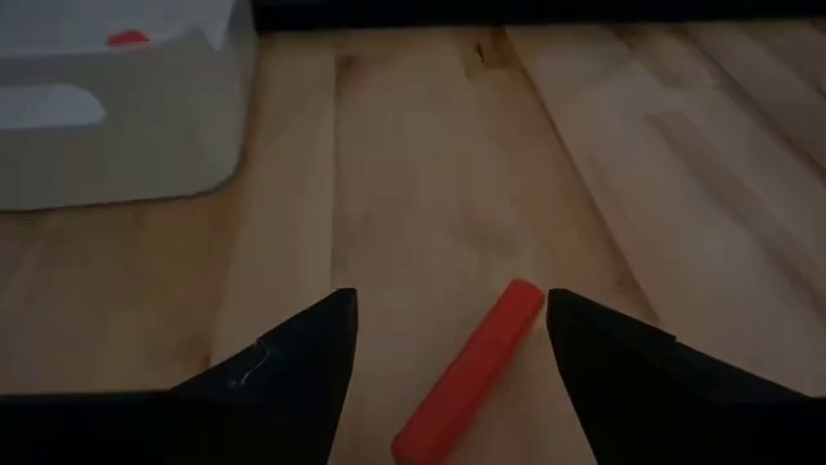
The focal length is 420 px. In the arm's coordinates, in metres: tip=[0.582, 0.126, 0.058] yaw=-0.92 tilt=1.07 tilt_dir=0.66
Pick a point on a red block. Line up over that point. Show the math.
Red block: at (471, 372)
Spot straight below the gripper: (450, 371)
Gap right in the image ≈ 0.007 m
Gap up in the image ≈ 0.000 m
Image right, in the arm's axes = (cos(yaw), sin(yaw)) = (cos(-0.92), sin(-0.92)) = (0.606, -0.796)
Image up, in the arm's axes = (-sin(yaw), cos(yaw)) = (0.796, 0.606)
Move = gap right * image right + gap up * image up = 0.007 * (0.606, -0.796) + 0.000 * (0.796, 0.606) = (0.004, -0.006) m
Target = tip + move = (0.582, 0.126) + (0.004, -0.006) = (0.586, 0.120) m
Distance to move = sqrt(0.004^2 + (-0.006)^2) = 0.007 m
Already lined up (within 0.02 m)? 0.007 < 0.02, so yes
